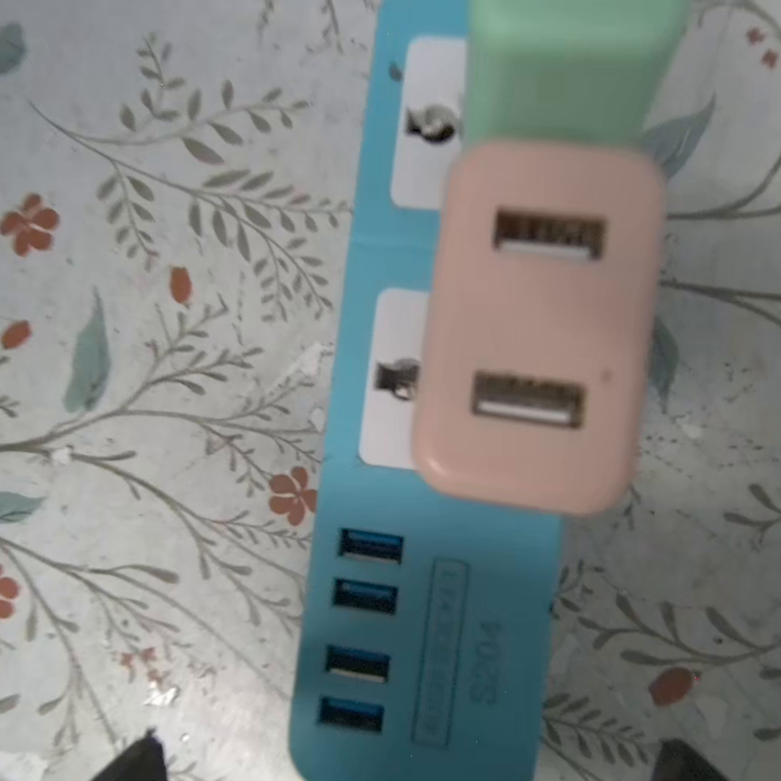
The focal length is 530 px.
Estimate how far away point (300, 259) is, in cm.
14.2
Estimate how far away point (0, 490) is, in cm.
14.7
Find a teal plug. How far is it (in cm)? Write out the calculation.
Pixel: (567, 67)
Endpoints: (468, 73), (664, 73)
Span in pixels = 664 - 468 = 196 px
Physical span: about 2.5 cm
Depth = focal length * physical span / span in pixels = 530 * 2.5 / 196 = 6.8 cm
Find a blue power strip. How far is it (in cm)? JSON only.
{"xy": [430, 586], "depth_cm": 10.3}
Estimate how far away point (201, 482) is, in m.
0.142
